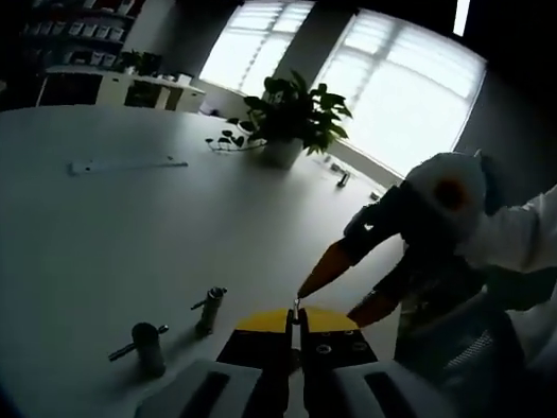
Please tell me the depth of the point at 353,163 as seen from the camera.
231.1 centimeters
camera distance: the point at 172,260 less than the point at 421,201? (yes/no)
no
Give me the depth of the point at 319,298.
31.1 centimeters
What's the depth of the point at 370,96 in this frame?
209.8 centimeters
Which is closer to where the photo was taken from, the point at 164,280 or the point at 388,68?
the point at 164,280
